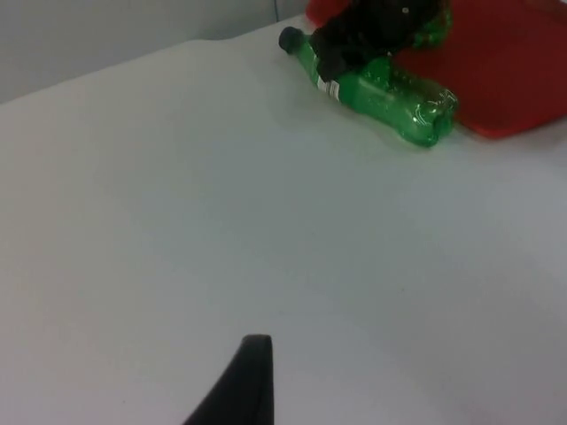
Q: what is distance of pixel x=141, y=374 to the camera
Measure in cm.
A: 42.7 cm.
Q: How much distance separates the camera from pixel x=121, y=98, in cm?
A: 67.0 cm.
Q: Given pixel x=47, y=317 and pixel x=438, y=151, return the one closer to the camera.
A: Pixel x=47, y=317.
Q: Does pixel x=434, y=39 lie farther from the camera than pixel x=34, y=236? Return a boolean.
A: True
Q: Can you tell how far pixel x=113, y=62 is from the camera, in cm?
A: 71.5 cm.
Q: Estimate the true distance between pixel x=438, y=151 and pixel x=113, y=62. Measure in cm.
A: 43.4 cm.
